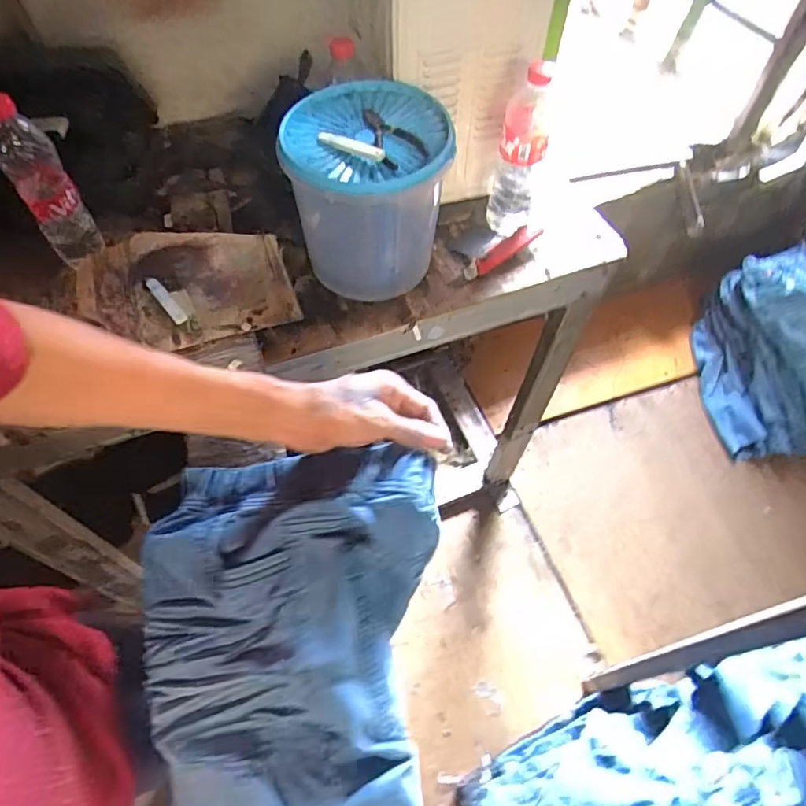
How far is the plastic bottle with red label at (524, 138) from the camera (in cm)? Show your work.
Edges: (540, 60), (506, 237)
Real size ~ 23.9 cm
Size in the image = sqrt((540 - 506)**2 + (237 - 60)**2) = 180 px
Focal length ~ 540 px
Depth = focal length * real size / size in the image = 540 * 23.9 / 180 = 71.7 cm
